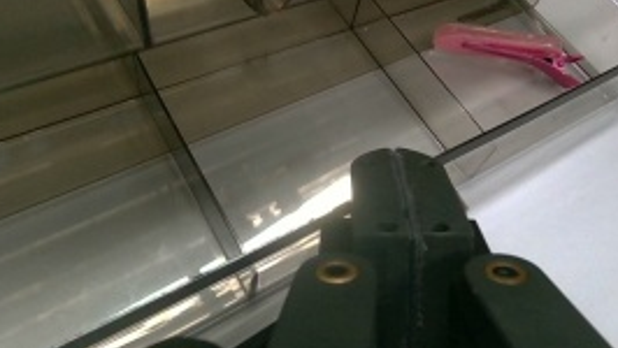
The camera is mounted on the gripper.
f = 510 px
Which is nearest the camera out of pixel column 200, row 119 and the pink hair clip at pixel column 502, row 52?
Closer: pixel column 200, row 119

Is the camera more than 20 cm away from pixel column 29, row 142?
No

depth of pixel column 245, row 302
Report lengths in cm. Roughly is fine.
Roughly 11 cm from the viewpoint.

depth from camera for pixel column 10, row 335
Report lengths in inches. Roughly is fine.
Looks like 4 in.

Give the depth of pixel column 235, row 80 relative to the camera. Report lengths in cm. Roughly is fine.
Around 15 cm.

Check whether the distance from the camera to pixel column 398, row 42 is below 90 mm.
No

